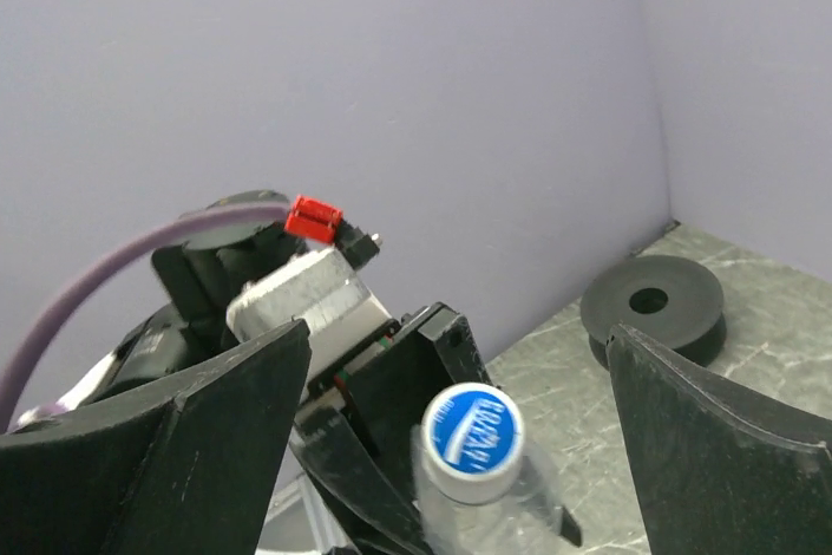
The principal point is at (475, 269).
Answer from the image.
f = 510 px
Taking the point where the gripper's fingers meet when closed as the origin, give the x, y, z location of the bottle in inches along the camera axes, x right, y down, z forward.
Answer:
(0.3, 1.6, 0.1)
